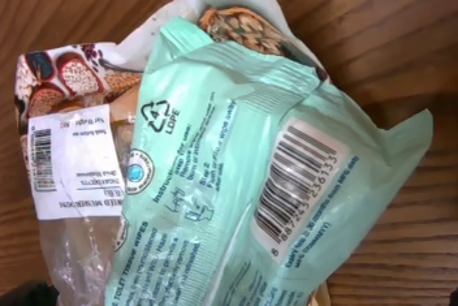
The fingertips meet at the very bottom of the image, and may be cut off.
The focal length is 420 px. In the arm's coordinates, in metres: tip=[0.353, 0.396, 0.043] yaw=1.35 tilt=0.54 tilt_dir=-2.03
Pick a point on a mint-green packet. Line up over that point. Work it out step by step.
Mint-green packet: at (228, 203)
Where the gripper would land: (262, 302)
Gap right in the image ≈ -0.018 m
Gap up in the image ≈ 0.015 m
Image right, in the arm's axes = (cos(yaw), sin(yaw)) = (cos(1.35), sin(1.35)) = (0.219, 0.976)
Image up, in the arm's axes = (-sin(yaw), cos(yaw)) = (-0.976, 0.219)
Move = gap right × image right + gap up × image up = -0.018 × (0.219, 0.976) + 0.015 × (-0.976, 0.219) = (-0.019, -0.014) m
Target = tip + move = (0.353, 0.396) + (-0.019, -0.014) = (0.334, 0.382) m
Distance to move = √((-0.019)² + (-0.014)²) = 0.024 m
Already lined up (within 0.02 m)? 0.024 ≥ 0.02, so no
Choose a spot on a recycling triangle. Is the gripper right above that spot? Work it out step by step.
Recycling triangle: at (159, 113)
Where the gripper would land: (262, 302)
Gap right in the image ≈ -0.043 m
Gap up in the image ≈ 0.035 m
Image right, in the arm's axes = (cos(yaw), sin(yaw)) = (cos(1.35), sin(1.35)) = (0.219, 0.976)
Image up, in the arm's axes = (-sin(yaw), cos(yaw)) = (-0.976, 0.219)
Move = gap right × image right + gap up × image up = -0.043 × (0.219, 0.976) + 0.035 × (-0.976, 0.219) = (-0.044, -0.034) m
Target = tip + move = (0.353, 0.396) + (-0.044, -0.034) = (0.309, 0.362) m
Distance to move = √((-0.044)² + (-0.034)²) = 0.056 m
Lined up (within 0.02 m)? 0.056 ≥ 0.02, so no
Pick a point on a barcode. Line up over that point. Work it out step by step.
Barcode: at (298, 177)
Where the gripper would land: (262, 302)
Gap right in the image ≈ 0.003 m
Gap up in the image ≈ 0.027 m
Image right, in the arm's axes = (cos(yaw), sin(yaw)) = (cos(1.35), sin(1.35)) = (0.219, 0.976)
Image up, in the arm's axes = (-sin(yaw), cos(yaw)) = (-0.976, 0.219)
Move = gap right × image right + gap up × image up = 0.003 × (0.219, 0.976) + 0.027 × (-0.976, 0.219) = (-0.026, 0.009) m
Target = tip + move = (0.353, 0.396) + (-0.026, 0.009) = (0.327, 0.405) m
Distance to move = √((-0.026)² + 0.009²) = 0.028 m
Already lined up (within 0.02 m)? 0.028 ≥ 0.02, so no
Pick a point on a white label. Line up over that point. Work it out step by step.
White label: at (73, 164)
Where the gripper would land: (262, 302)
Gap right in the image ≈ -0.090 m
Gap up in the image ≈ 0.011 m
Image right, in the arm's axes = (cos(yaw), sin(yaw)) = (cos(1.35), sin(1.35)) = (0.219, 0.976)
Image up, in the arm's axes = (-sin(yaw), cos(yaw)) = (-0.976, 0.219)
Move = gap right × image right + gap up × image up = -0.090 × (0.219, 0.976) + 0.011 × (-0.976, 0.219) = (-0.030, -0.085) m
Target = tip + move = (0.353, 0.396) + (-0.030, -0.085) = (0.323, 0.311) m
Distance to move = √((-0.030)² + (-0.085)²) = 0.090 m
Already lined up (within 0.02 m)? 0.090 ≥ 0.02, so no
